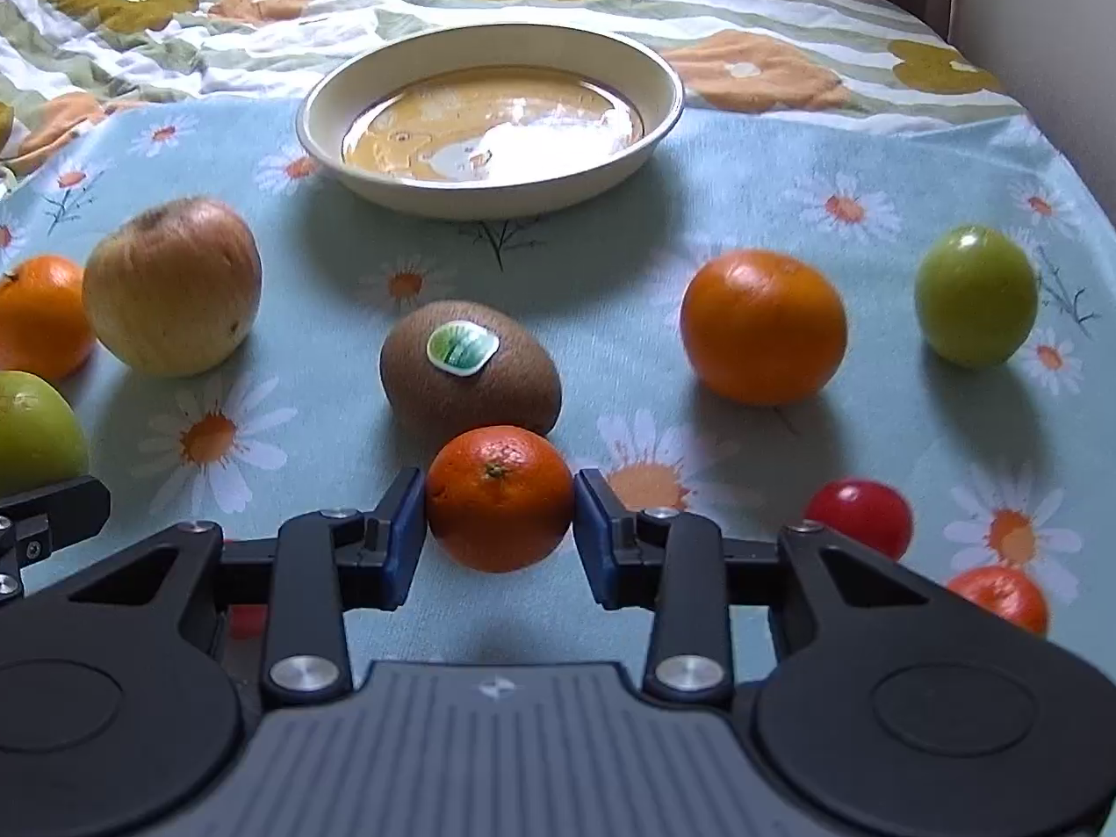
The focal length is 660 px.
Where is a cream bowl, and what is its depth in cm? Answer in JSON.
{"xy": [486, 198], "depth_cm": 26.3}
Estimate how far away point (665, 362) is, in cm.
23.2
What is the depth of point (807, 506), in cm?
18.5
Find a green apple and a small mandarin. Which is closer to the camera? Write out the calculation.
Green apple: at (8, 439), depth ≈ 14.4 cm
Small mandarin: at (500, 498), depth ≈ 12.2 cm
Depths: 12.2 < 14.4
Closer to the camera: small mandarin
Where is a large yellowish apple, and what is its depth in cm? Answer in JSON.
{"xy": [172, 285], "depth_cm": 20.8}
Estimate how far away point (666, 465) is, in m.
0.202
